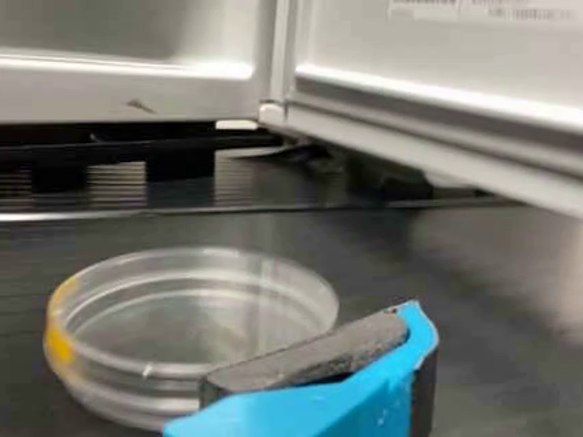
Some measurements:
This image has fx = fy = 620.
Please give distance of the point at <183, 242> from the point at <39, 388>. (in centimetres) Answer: 15.2 centimetres
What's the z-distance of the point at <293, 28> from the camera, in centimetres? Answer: 49.6 centimetres
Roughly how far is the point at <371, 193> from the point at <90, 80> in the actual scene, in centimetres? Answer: 22.3 centimetres
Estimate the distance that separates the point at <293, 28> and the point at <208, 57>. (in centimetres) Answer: 10.6 centimetres
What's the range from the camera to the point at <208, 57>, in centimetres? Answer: 57.0 centimetres
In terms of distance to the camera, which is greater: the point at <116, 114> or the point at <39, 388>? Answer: the point at <116, 114>
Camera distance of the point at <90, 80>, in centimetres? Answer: 42.1 centimetres
